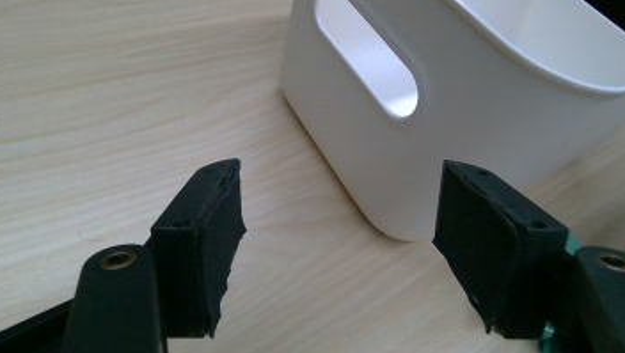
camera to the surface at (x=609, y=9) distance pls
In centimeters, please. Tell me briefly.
The depth is 30.6 cm.
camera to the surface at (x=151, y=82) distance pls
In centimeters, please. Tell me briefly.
The depth is 27.0 cm.
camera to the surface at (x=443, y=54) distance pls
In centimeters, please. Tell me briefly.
The depth is 14.7 cm.
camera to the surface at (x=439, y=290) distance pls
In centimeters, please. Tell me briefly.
The depth is 23.8 cm.
